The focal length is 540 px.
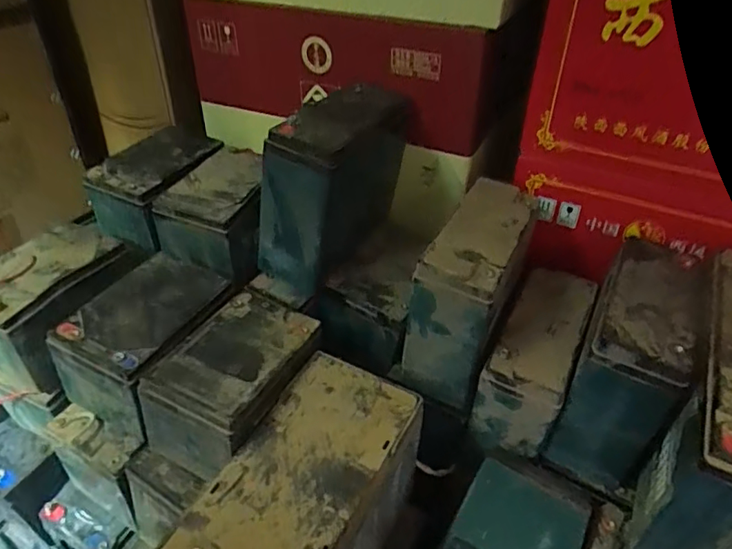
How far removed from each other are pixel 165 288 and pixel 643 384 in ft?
1.463

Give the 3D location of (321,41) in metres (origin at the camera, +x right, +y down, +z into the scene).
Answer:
(-0.049, -0.256, 0.594)

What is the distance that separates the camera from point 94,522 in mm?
591

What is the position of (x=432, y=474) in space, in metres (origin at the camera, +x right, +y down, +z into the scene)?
(0.073, 0.220, 0.593)

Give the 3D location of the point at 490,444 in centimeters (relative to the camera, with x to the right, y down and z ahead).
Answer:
(12.5, 17.1, 54.2)

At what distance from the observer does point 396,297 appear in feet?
1.896

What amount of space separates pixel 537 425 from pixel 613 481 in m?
0.086

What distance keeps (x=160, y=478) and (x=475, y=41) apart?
512 mm

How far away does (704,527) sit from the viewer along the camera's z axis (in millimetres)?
376

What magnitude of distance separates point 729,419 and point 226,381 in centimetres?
38.0

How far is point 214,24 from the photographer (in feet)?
2.183

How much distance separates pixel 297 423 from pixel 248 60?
0.505 meters

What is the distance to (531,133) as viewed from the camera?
0.574 meters

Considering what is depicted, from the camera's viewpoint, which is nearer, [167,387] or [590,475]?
[167,387]

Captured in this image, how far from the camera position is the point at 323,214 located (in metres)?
0.515

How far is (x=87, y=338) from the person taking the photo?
0.477m

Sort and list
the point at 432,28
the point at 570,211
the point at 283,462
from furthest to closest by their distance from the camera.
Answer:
the point at 570,211, the point at 432,28, the point at 283,462

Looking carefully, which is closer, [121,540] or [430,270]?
[430,270]

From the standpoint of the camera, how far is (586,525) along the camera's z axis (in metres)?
0.466

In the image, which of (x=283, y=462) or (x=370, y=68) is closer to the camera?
(x=283, y=462)

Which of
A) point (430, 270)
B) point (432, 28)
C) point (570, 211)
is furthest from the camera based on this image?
point (570, 211)

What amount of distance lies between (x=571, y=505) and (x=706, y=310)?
0.668 feet

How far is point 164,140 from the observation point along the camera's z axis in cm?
73.5
